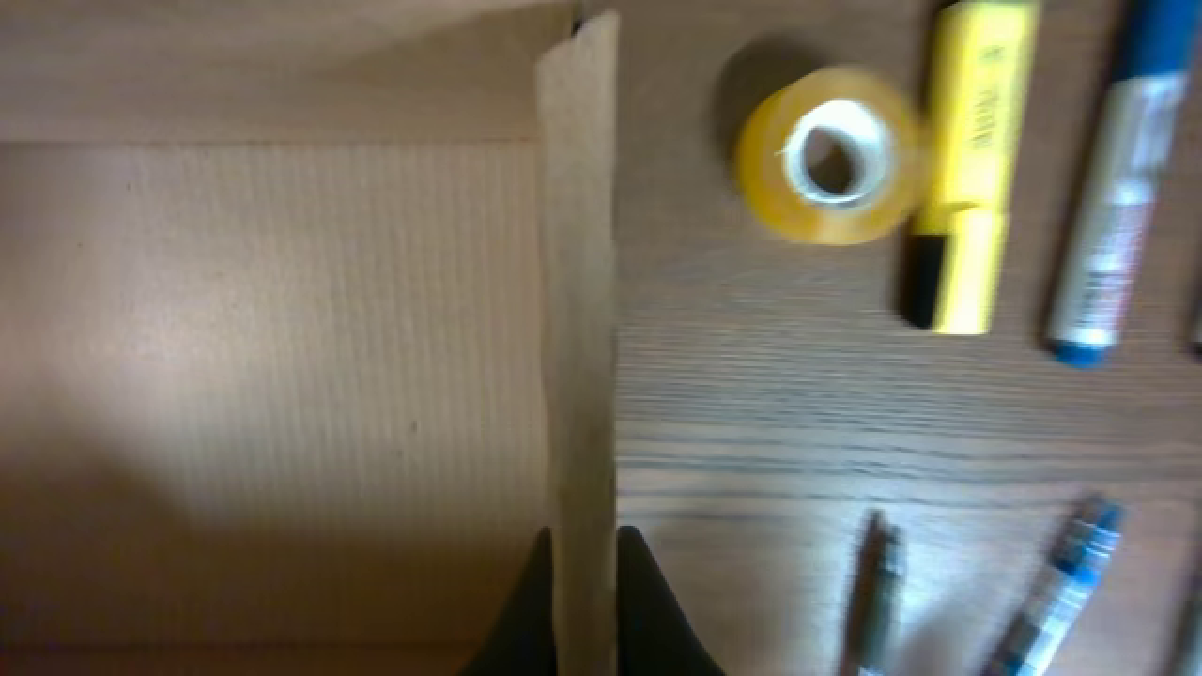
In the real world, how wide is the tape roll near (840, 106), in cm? Somewhere near 6.2 centimeters.
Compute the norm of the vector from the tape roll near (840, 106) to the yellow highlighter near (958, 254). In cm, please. Roughly 6.8 centimeters.
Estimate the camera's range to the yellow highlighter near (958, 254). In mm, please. Close to 210 millimeters.
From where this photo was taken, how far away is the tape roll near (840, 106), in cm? Its depth is about 19.4 centimeters.
